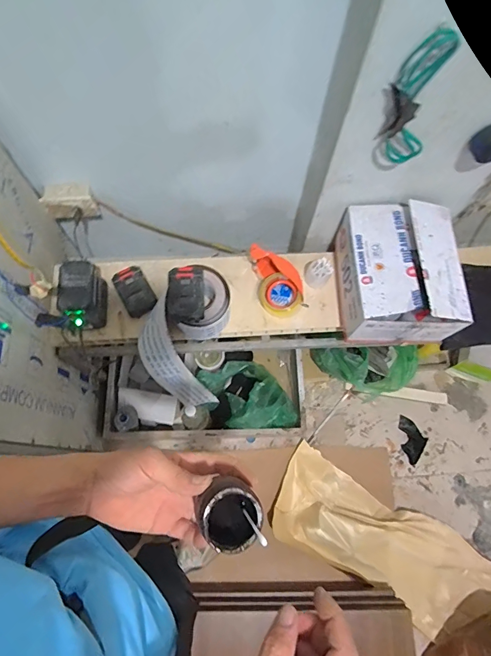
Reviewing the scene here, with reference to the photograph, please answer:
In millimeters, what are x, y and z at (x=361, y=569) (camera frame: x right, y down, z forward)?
(361, 747, 1239)

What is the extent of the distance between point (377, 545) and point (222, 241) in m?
1.065

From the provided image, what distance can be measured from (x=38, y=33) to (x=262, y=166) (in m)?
0.486

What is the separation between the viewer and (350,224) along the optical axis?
0.882m

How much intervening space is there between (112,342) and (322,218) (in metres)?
0.579

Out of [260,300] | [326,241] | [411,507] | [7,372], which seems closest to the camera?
[7,372]

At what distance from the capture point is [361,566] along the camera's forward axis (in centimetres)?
124.8

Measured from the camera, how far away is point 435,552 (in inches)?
49.95

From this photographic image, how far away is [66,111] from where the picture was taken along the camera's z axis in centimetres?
78.9

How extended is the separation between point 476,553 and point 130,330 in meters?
1.298

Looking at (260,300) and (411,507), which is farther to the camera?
(411,507)

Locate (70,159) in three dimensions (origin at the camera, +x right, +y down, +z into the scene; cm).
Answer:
(-39.1, -37.5, 89.5)

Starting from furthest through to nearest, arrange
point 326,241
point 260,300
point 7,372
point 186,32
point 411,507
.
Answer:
point 411,507
point 326,241
point 260,300
point 7,372
point 186,32

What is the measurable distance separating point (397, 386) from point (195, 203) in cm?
84.2

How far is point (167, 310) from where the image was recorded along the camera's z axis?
0.856m

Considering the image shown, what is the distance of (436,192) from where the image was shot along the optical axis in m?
0.882

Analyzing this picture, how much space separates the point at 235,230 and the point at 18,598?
3.290 ft

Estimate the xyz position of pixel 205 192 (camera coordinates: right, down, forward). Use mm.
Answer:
(-102, -342, 1010)

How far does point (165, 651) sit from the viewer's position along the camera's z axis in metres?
0.450

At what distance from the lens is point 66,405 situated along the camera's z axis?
101.1cm

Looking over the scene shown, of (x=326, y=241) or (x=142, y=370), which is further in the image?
(x=142, y=370)

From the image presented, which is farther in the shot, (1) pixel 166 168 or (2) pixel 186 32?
(1) pixel 166 168

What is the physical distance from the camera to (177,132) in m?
0.841
